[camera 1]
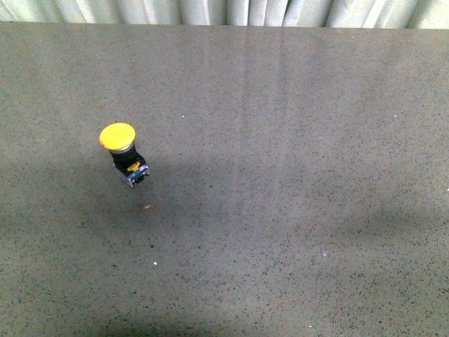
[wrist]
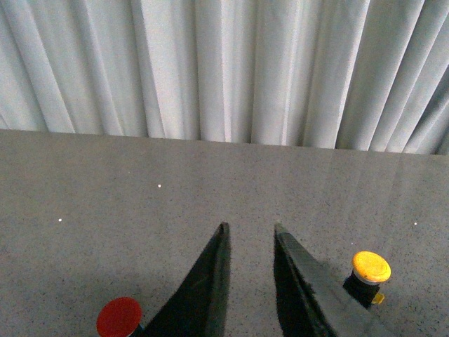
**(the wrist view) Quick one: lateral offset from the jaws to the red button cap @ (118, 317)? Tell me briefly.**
Roughly 9.7 centimetres left for the red button cap @ (118, 317).

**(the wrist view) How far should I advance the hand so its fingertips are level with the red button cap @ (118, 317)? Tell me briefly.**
Looks like 6.3 centimetres.

